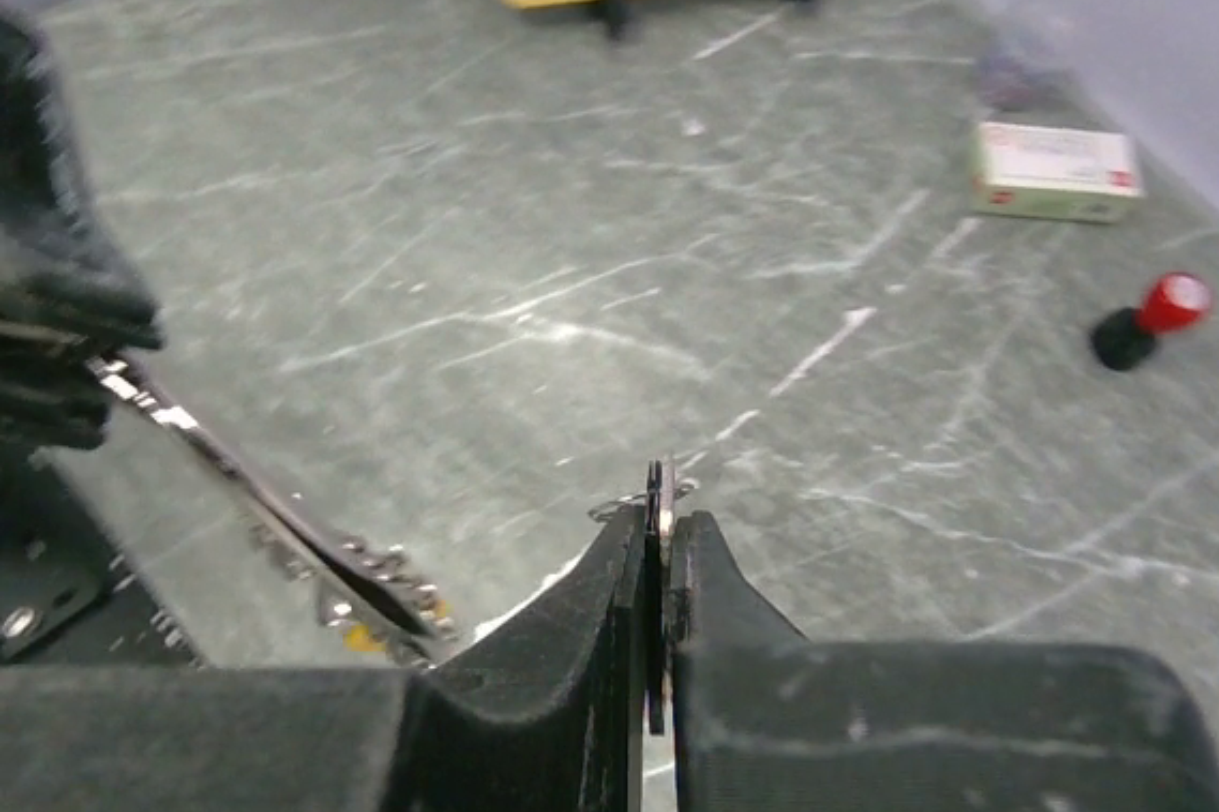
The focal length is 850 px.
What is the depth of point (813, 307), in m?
0.553
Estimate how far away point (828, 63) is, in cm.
63.2
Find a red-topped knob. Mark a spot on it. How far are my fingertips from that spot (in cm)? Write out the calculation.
Where the fingertips would meet: at (683, 518), depth ~ 14.9 cm
Red-topped knob: at (1179, 301), depth ~ 50.9 cm
Ahead = object depth - fingertip depth = 50.9 - 14.9 = 36.0 cm
Right of the fingertips ~ 29.4 cm
Down from the fingertips ~ -9.1 cm
Total distance = sqrt(ahead**2 + right**2 + down**2) = sqrt(36.0**2 + 29.4**2 + (-9.1)**2) = 47.4 cm
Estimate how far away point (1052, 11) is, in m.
0.609
